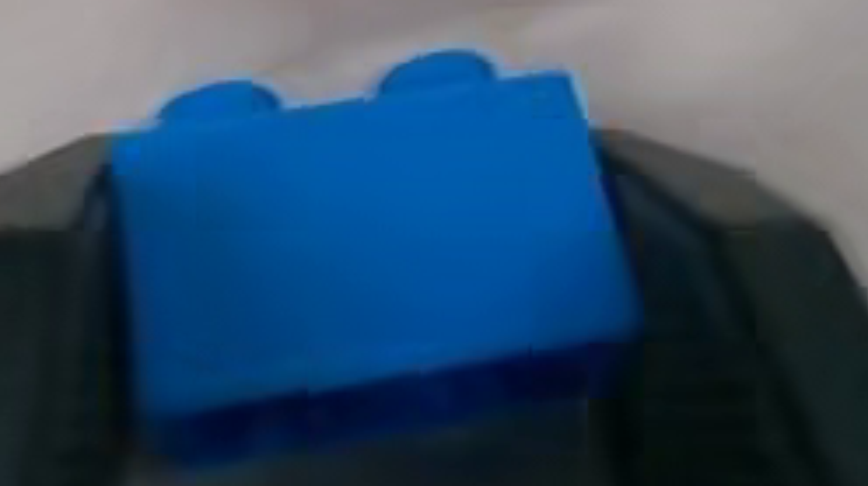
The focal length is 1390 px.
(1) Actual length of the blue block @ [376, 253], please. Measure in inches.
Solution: 1.2 inches
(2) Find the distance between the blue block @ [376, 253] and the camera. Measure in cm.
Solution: 8.4 centimeters
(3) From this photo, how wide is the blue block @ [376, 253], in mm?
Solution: 21 millimeters
